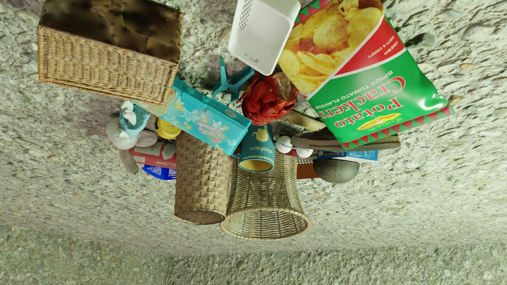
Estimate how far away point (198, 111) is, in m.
0.69
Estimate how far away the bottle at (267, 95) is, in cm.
68.3
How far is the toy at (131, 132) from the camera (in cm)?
83.0
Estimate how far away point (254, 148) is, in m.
0.81
